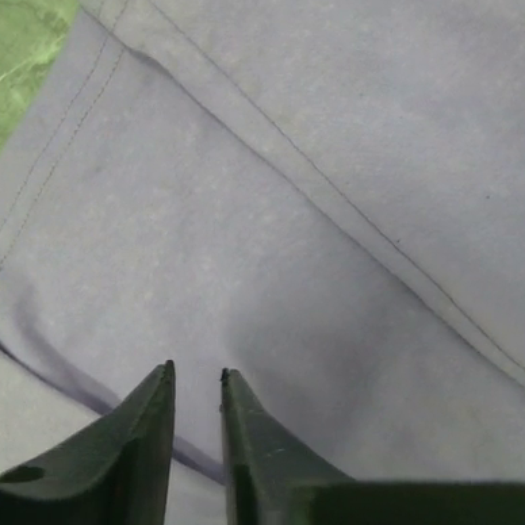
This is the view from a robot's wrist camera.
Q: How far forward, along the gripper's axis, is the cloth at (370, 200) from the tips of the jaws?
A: 5.4 cm
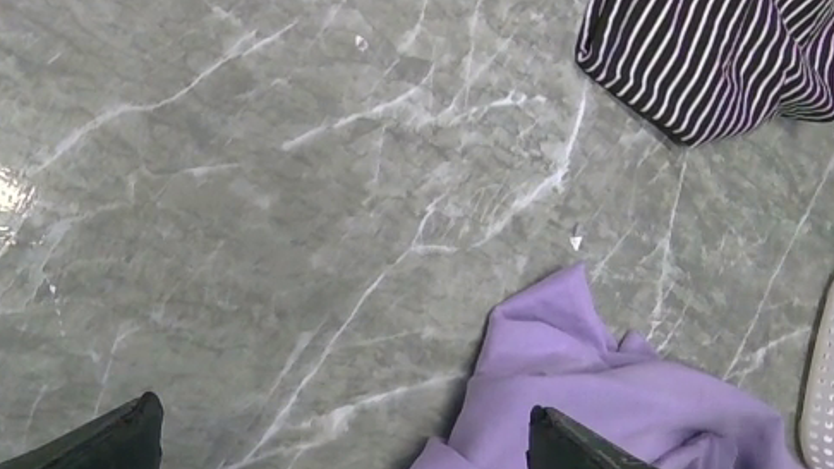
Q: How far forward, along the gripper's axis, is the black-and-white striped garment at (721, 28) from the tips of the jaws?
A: 34.4 cm
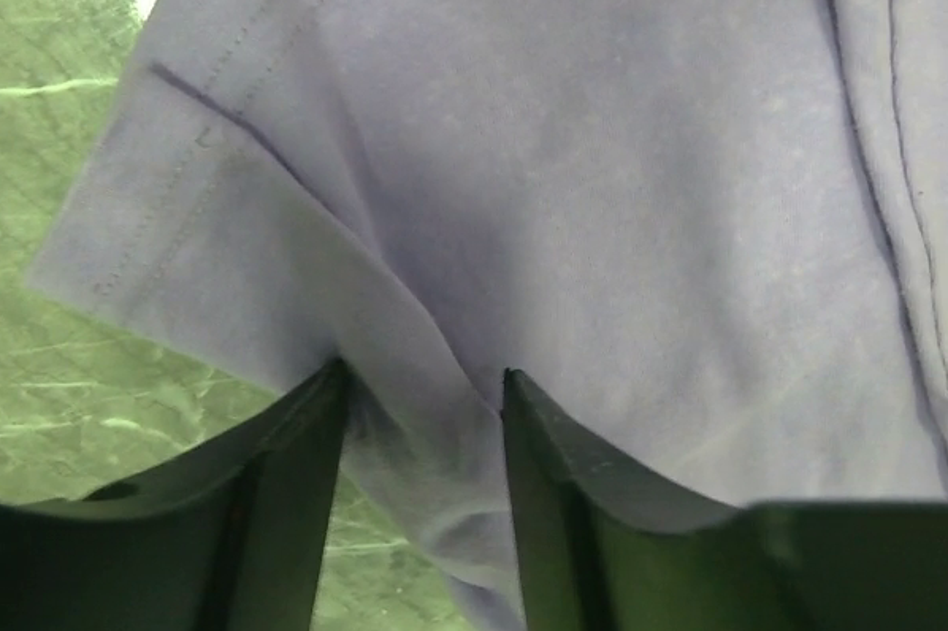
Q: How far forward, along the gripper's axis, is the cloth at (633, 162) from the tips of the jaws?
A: 2.8 cm
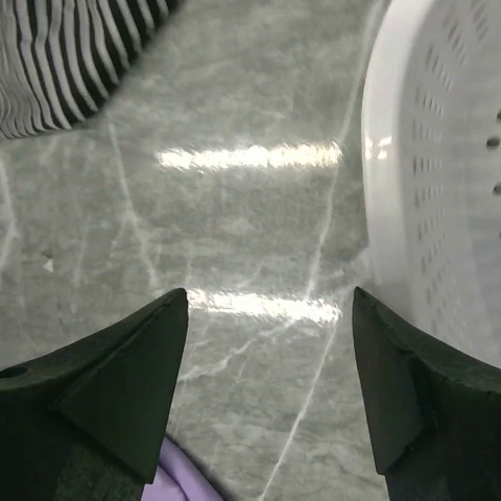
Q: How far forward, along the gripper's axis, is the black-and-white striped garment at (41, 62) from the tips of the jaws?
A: 15.5 cm
